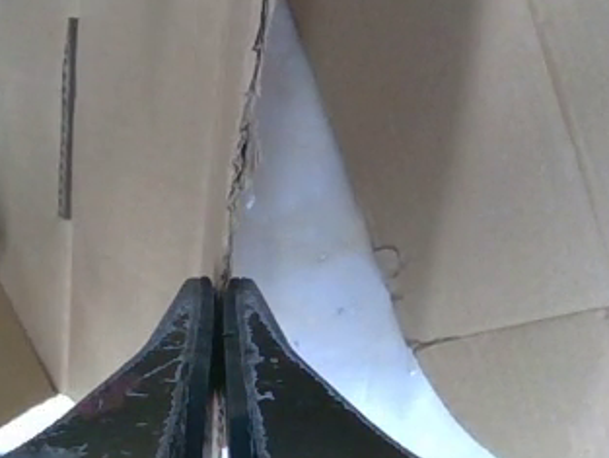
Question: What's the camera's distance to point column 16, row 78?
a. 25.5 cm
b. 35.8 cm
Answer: a

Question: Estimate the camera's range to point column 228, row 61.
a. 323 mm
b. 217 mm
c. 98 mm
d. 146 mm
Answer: b

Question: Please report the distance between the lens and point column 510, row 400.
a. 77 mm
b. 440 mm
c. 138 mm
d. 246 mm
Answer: d

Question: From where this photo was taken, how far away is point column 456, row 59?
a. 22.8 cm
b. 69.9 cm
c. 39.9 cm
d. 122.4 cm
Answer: a

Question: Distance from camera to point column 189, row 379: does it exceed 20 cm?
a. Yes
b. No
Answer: b

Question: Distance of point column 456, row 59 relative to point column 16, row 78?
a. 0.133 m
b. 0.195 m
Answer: a

